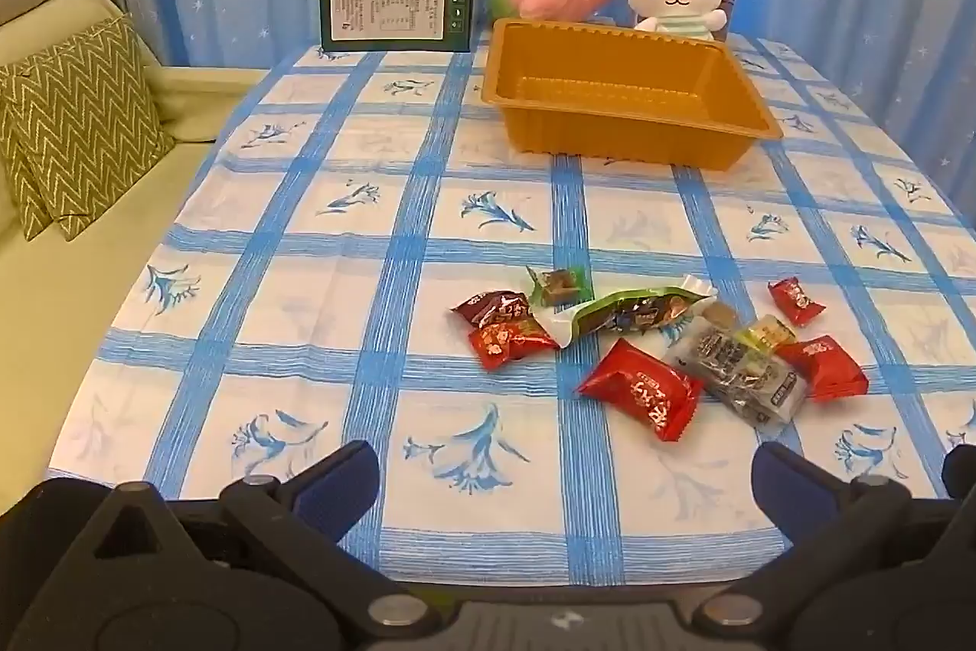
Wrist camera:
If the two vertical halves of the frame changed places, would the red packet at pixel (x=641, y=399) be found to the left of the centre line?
Yes
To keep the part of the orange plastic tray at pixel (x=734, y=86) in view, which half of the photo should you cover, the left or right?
Left
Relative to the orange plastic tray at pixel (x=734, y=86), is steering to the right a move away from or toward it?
Toward
